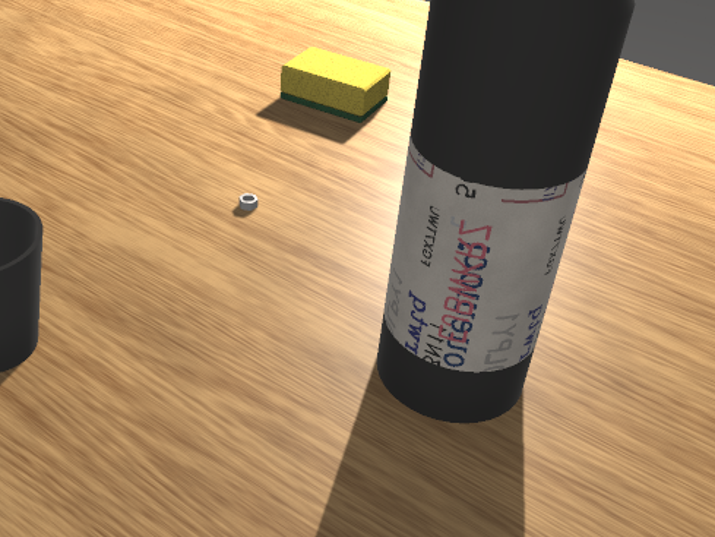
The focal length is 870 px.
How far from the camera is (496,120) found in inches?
15.27

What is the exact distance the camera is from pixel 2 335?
1.554 feet

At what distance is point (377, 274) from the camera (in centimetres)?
60.3

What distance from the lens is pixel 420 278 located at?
0.46 m

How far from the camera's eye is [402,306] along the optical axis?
0.47 meters

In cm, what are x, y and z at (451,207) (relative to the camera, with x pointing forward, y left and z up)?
(42.1, -4.4, 2.9)

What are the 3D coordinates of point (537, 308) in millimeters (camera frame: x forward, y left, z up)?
(465, -93, -20)

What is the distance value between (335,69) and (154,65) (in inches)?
7.34

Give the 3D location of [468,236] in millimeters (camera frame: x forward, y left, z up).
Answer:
(425, -53, 16)

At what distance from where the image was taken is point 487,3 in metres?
0.36

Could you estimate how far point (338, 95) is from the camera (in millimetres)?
771

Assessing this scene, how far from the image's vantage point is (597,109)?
0.40 m

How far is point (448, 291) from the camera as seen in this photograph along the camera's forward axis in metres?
0.45

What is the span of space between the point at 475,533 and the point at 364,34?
631 mm

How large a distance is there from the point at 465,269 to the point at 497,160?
0.06 meters
